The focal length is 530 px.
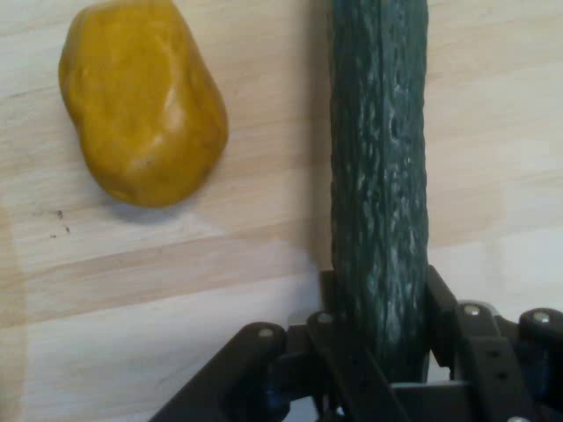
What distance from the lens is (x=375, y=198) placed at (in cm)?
15.9

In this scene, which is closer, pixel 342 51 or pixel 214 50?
pixel 342 51

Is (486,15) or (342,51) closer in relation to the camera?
(342,51)

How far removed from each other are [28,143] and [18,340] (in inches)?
3.49

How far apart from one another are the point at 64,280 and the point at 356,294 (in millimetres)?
144

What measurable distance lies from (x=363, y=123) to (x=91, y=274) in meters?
0.144

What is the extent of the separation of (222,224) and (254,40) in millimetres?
84

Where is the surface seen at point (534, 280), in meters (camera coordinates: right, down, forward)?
(0.106, 0.030, 0.225)

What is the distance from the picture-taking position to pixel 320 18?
0.237 meters

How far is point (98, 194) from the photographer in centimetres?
24.0

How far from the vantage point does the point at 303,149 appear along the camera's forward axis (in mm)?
234

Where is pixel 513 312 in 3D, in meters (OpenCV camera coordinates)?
(0.097, 0.043, 0.225)

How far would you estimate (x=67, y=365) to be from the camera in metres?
0.236

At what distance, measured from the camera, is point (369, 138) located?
161 millimetres

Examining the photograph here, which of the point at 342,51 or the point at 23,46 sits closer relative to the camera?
the point at 342,51

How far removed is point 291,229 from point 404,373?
0.094 meters

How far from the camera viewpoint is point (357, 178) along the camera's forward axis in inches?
6.38

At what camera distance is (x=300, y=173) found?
9.20 inches

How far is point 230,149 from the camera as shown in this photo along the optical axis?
0.237 meters

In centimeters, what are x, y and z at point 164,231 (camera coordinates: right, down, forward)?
(-5.2, 0.9, 23.6)

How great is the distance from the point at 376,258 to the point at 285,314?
0.084m
